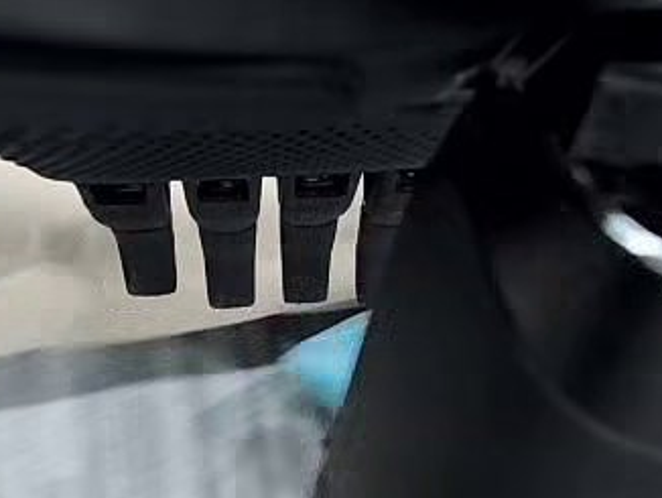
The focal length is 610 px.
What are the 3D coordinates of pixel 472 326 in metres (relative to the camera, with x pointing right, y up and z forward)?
(0.014, -0.008, 0.065)

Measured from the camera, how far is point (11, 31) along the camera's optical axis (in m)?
0.058

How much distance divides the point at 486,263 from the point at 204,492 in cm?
73.8

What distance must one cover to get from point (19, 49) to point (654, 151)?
0.209ft

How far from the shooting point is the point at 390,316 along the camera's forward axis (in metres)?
0.076

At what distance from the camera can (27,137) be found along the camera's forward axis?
7.5cm

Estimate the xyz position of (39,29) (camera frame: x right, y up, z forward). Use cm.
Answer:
(-2.9, 2.2, 5.8)

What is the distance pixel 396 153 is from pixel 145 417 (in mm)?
715

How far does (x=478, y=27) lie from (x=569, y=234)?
0.022 metres

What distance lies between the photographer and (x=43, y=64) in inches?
2.44

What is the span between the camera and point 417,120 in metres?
0.078

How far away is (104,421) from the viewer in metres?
0.710

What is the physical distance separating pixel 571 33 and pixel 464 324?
1.22 inches

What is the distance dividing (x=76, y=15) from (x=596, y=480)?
6.8 cm

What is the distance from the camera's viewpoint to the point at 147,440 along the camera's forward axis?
72.0 cm

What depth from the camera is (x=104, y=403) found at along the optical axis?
2.347 feet

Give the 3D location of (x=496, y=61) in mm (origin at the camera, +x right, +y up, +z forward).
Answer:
(17, 20, 66)

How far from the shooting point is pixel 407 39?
62 millimetres
